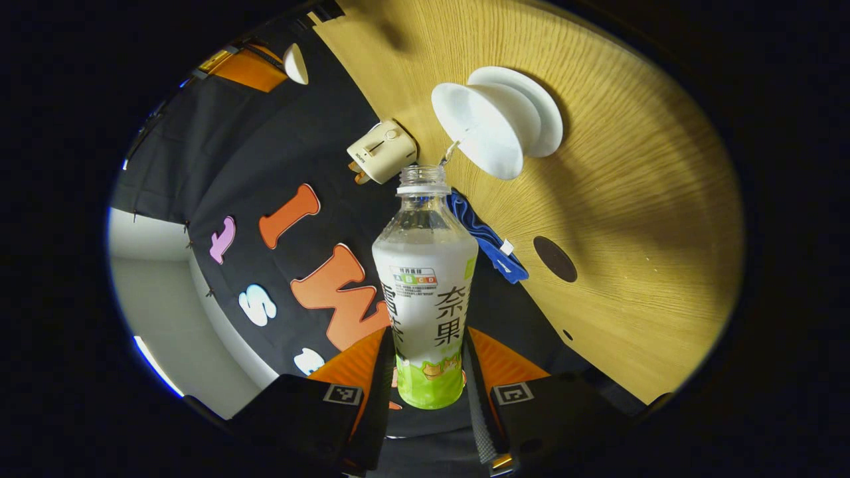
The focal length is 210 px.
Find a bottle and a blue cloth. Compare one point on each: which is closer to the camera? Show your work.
Bottle: pixel (423, 247), depth ~ 8.9 cm
Blue cloth: pixel (514, 274), depth ~ 52.3 cm
Comparison: 8.9 < 52.3
Answer: bottle
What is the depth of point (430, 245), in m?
0.09
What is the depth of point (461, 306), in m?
0.10
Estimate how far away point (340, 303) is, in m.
0.65
